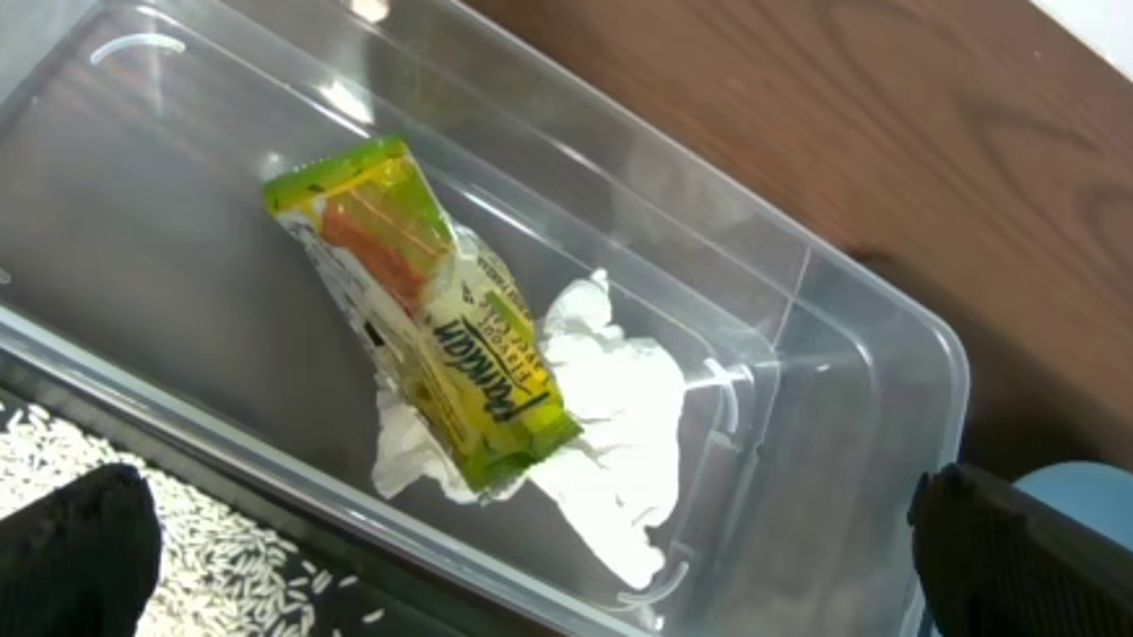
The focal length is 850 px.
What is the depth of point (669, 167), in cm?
27.3
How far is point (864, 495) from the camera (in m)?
0.279
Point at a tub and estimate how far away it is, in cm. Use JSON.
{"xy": [11, 3], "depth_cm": 24.3}
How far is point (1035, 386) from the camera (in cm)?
42.6
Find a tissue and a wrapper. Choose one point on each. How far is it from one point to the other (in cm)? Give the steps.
Tissue: at (606, 422), depth ≈ 30.1 cm
Wrapper: at (427, 315), depth ≈ 28.9 cm
Gap in the image plane ≈ 7.4 cm
Depth gap = 30.1 − 28.9 = 1.2 cm
Distance = √(gap in the image plane² + depth gap²) = √(7.4² + 1.2²) = 7.5 cm
